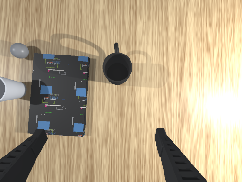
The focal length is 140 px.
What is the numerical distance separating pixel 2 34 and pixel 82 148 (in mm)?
412

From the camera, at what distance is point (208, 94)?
1.391 ft

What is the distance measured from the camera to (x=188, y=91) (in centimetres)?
42.3

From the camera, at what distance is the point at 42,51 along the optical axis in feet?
1.359

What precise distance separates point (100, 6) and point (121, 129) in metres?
0.377

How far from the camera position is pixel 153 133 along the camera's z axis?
0.418 m

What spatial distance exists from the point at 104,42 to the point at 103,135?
0.912ft

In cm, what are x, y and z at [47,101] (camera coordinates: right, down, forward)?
(-20.8, 3.0, 39.3)

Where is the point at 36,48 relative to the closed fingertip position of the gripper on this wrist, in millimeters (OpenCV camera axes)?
(-231, -165, 284)

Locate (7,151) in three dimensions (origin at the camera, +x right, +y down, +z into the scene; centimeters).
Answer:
(-33.3, 17.5, 40.7)

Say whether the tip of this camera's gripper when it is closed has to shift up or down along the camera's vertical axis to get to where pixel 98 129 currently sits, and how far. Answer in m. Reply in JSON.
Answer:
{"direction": "down", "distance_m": 0.074}

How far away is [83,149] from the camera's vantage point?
0.412m

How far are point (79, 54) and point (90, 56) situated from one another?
3.5cm

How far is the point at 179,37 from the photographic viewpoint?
425mm

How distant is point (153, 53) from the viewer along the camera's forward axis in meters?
0.422

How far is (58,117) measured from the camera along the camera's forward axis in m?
0.393

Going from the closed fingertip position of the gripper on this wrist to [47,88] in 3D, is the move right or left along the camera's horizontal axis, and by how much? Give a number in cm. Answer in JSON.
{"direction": "left", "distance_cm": 19.0}

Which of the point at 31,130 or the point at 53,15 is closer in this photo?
the point at 31,130

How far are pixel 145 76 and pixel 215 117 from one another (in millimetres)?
248

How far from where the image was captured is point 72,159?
0.411 meters

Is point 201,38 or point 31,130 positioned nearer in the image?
point 31,130

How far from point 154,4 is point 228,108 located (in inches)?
15.31

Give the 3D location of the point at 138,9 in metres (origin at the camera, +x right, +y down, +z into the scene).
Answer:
(0.053, -0.247, 0.423)

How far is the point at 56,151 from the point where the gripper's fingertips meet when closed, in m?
0.357
